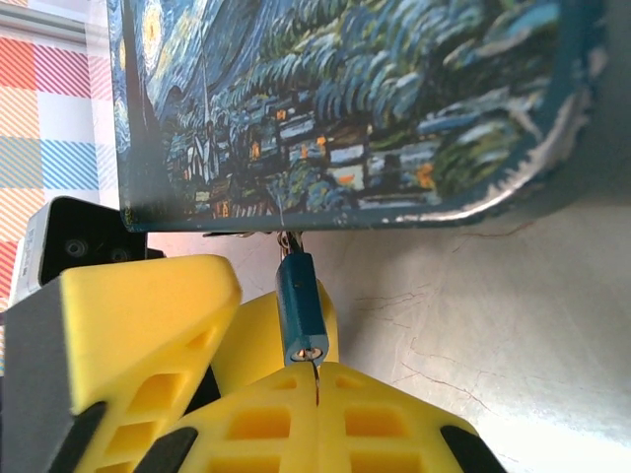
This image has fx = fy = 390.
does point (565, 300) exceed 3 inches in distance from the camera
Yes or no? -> Yes.
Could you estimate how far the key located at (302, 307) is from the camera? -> ~3.8 inches.
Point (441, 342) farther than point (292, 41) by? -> ~2.7 inches.
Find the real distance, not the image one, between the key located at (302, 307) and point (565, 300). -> ~2.7 inches.
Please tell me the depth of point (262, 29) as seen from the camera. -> ~2.7 inches.
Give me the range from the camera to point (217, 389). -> ~5.1 inches.
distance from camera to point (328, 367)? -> ~3.4 inches.
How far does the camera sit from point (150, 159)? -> ~5.0 inches.
